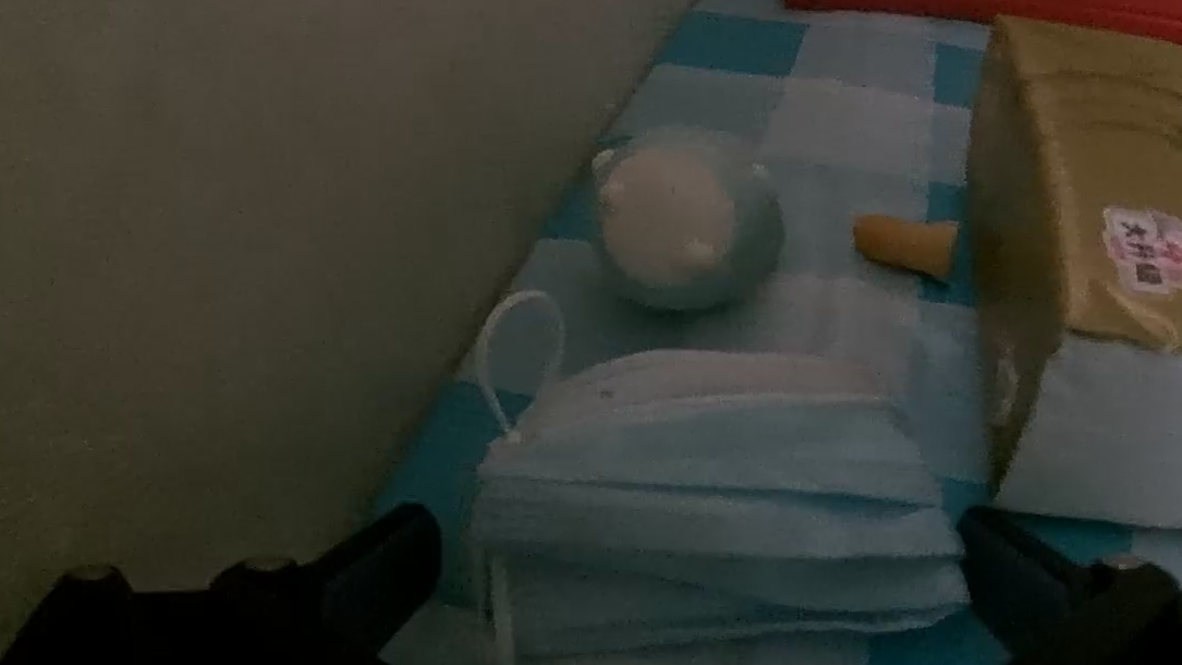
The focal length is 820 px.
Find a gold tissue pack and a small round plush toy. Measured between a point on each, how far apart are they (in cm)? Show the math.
Gold tissue pack: pixel (1178, 265), depth ≈ 12.8 cm
Small round plush toy: pixel (689, 220), depth ≈ 17.7 cm
Difference across the image ≈ 8.9 cm
Depth difference = 17.7 - 12.8 = 4.9 cm
Straight-line distance = √(difference across the image² + depth difference²) = √(8.9² + 4.9²) = 10.2 cm
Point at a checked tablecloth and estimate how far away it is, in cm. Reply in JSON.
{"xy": [850, 99], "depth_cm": 28.7}
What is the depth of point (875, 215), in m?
0.236
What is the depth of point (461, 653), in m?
0.140
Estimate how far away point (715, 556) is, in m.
0.124
